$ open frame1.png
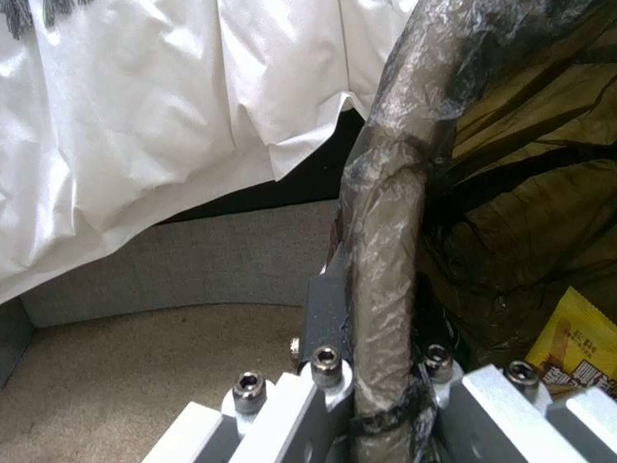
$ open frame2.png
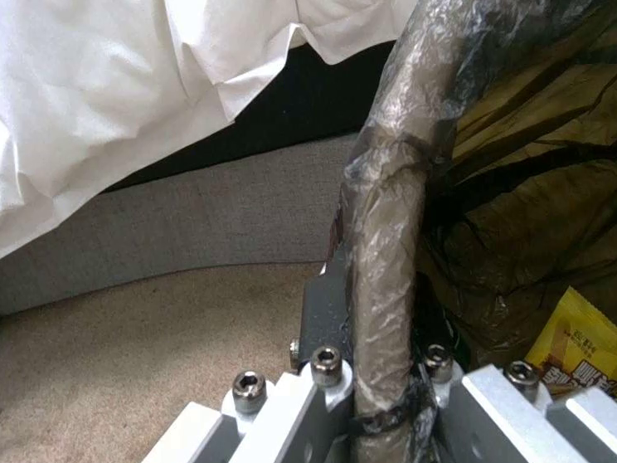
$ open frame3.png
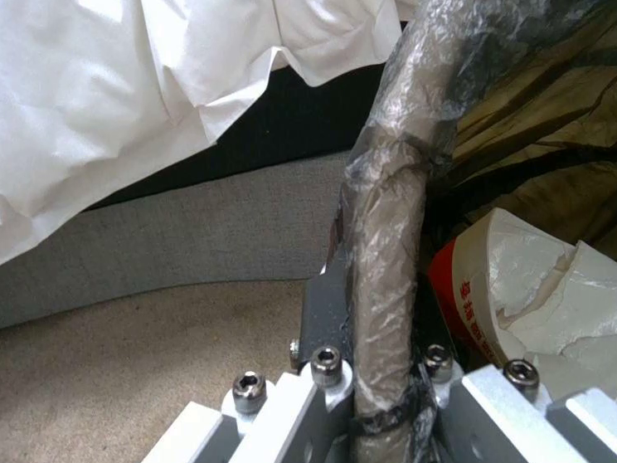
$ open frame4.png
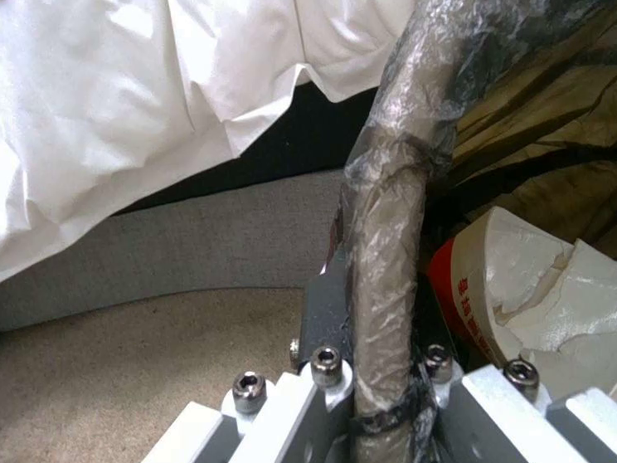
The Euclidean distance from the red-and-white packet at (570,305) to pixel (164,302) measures 673mm.
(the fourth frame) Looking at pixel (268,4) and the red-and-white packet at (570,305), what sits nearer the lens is the red-and-white packet at (570,305).
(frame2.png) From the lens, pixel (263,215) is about 672mm away.
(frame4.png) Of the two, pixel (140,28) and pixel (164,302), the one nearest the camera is pixel (140,28).
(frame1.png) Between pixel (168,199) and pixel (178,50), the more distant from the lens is pixel (168,199).
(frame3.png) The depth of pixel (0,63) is 421mm.
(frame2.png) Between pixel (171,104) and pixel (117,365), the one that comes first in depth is pixel (171,104).
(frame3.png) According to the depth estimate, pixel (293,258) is 697mm from the camera.
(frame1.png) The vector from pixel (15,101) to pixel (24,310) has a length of 405mm.
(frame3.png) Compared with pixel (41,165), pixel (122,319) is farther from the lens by 243mm.
